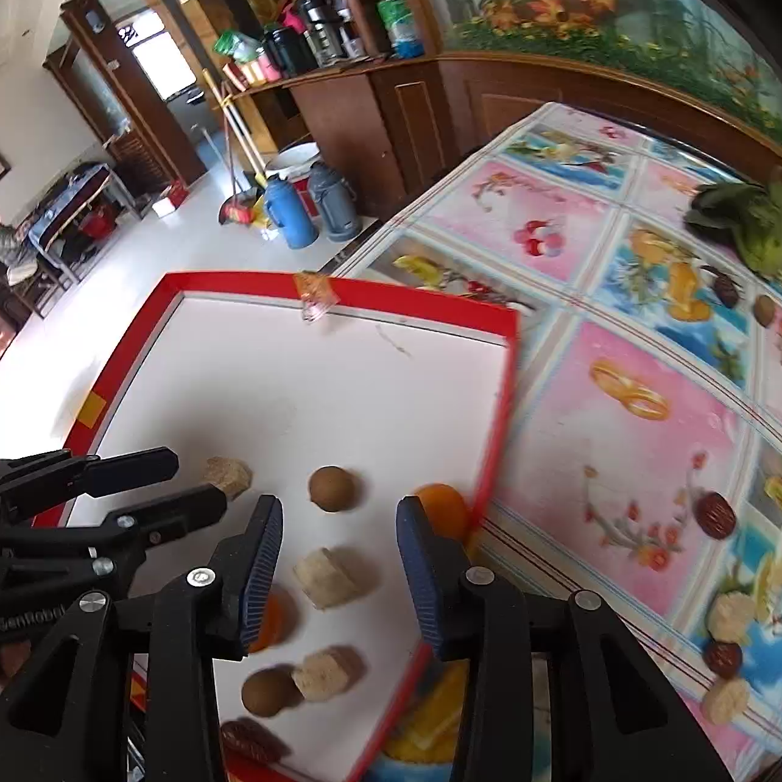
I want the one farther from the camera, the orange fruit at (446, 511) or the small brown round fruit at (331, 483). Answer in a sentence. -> That would be the small brown round fruit.
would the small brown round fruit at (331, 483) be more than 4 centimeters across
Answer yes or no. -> No.
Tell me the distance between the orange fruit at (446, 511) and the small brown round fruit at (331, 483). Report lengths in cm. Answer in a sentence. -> I get 5.3 centimeters.
